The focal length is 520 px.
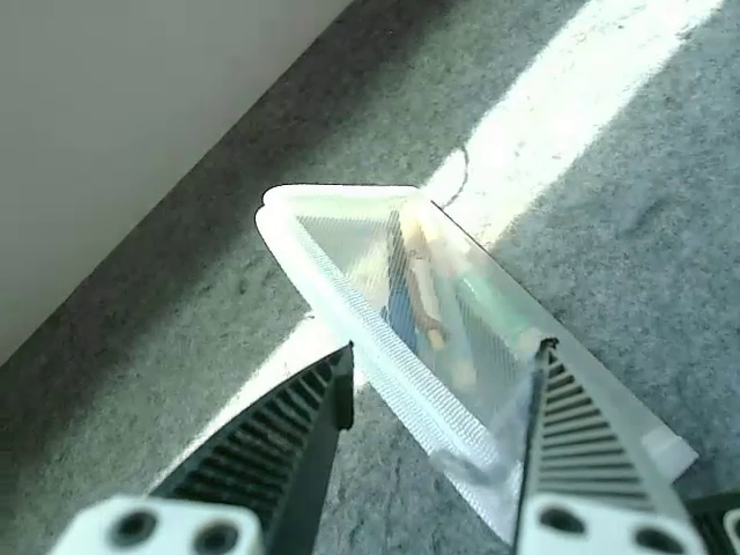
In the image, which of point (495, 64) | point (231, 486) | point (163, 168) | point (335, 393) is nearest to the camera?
point (231, 486)

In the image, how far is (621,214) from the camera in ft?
0.989

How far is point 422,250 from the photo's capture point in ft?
0.902

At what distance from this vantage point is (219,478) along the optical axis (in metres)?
0.089

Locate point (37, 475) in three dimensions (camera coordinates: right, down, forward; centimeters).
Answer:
(-23.6, 14.2, 37.2)

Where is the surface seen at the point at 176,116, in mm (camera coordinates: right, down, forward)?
(-157, -131, 428)

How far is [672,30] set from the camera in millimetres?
344

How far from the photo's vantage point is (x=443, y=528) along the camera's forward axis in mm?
263

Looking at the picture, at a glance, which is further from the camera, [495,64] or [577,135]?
[495,64]

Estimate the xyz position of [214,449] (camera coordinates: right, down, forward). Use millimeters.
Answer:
(-28, 31, 95)

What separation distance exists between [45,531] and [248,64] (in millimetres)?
382

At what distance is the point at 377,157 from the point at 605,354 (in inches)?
8.20

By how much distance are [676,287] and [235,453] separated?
0.258 m

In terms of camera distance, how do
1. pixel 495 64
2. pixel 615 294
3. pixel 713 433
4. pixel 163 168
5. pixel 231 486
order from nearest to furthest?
pixel 231 486, pixel 713 433, pixel 615 294, pixel 495 64, pixel 163 168

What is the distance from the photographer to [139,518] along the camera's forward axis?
0.251ft

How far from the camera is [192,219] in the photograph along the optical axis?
432 mm

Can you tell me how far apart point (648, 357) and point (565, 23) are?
252 millimetres

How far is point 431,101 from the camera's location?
0.393 m

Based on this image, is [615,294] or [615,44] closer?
[615,294]

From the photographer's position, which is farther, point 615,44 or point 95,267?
point 95,267

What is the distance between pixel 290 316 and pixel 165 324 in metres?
0.106

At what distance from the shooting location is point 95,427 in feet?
1.222

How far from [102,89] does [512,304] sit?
326mm
